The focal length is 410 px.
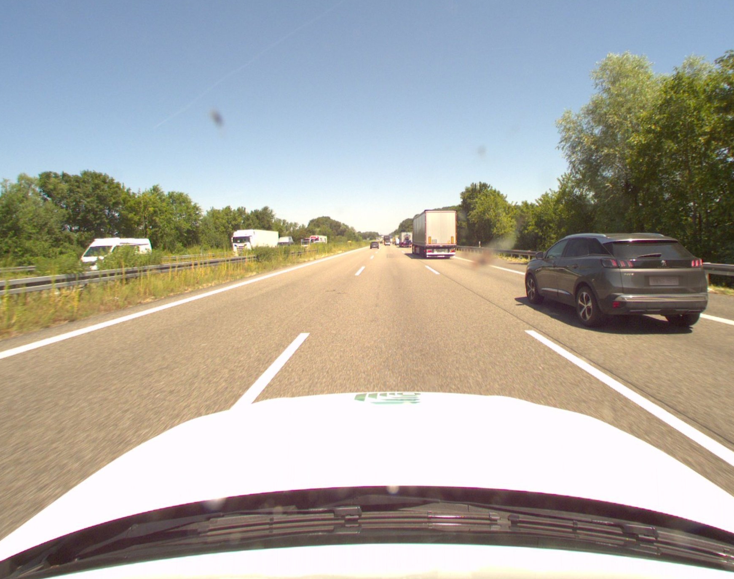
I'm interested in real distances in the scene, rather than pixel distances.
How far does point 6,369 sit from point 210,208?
77996 millimetres

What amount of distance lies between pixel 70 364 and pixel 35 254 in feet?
124

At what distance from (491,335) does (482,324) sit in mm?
843

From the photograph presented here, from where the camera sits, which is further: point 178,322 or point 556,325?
point 178,322

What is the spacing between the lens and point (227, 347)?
614 cm

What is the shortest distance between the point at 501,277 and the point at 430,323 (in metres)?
9.58

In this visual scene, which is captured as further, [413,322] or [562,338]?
[413,322]

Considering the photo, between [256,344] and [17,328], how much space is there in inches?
189

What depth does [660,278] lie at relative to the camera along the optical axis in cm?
539

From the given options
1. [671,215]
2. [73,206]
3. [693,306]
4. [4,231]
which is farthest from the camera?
[73,206]

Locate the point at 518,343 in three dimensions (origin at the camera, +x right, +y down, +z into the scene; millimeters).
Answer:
(2204, 757, 5969)

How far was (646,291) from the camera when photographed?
218 inches

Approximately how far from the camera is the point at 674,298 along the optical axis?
5.36m

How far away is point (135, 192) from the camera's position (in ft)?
175

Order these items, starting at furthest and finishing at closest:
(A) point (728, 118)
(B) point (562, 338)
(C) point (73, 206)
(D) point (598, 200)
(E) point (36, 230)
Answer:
(C) point (73, 206) → (E) point (36, 230) → (D) point (598, 200) → (A) point (728, 118) → (B) point (562, 338)

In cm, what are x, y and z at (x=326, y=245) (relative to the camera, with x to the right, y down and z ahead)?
(-489, -543, 5039)

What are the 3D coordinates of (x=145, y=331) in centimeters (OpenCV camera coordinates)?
(-378, 68, 734)

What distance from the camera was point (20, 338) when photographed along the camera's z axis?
6967mm

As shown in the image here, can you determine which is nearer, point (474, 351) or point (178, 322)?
point (474, 351)

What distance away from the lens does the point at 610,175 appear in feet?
71.5

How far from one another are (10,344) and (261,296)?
5873 millimetres

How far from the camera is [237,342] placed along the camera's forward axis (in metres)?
6.44

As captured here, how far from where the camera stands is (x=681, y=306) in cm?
528
